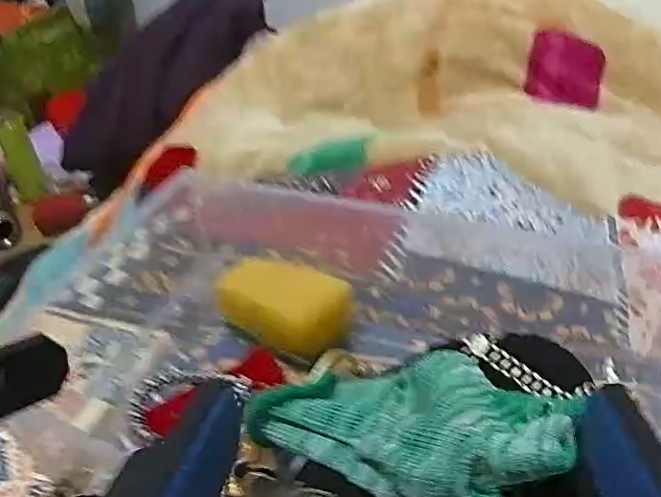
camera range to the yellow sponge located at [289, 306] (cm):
27.9
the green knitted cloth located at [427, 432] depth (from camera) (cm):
16.2
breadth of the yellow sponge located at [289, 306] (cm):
4.4
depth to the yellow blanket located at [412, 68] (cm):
64.4
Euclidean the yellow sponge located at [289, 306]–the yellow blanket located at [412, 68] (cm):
43.5
